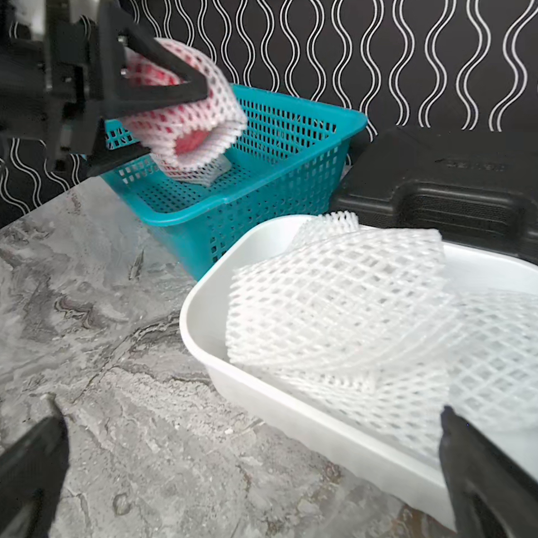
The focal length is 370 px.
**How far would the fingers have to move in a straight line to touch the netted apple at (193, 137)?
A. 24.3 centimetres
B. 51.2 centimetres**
A

